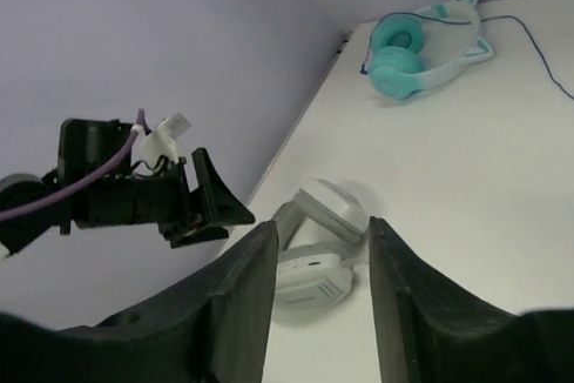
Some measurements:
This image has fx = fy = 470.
Fingertips to the headphones at (315, 279), what's the distance?
A. 20.2 cm
B. 41.4 cm
C. 4.8 cm
D. 9.8 cm
-> B. 41.4 cm
